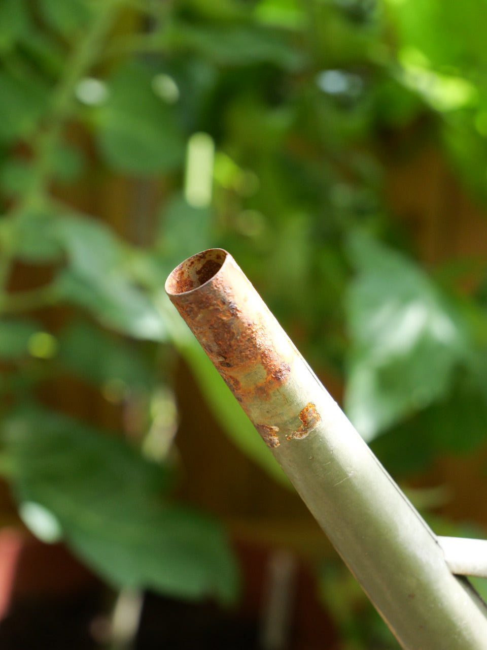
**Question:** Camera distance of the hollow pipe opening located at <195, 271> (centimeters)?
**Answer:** Approximately 22.9 cm.

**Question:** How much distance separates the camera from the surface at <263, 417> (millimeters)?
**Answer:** Somewhere near 226 mm.

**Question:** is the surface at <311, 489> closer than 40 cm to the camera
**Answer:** yes

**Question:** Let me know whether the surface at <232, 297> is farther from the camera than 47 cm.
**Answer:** no

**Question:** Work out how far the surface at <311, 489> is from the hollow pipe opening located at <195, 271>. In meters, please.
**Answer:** My estimate is 0.063 m.

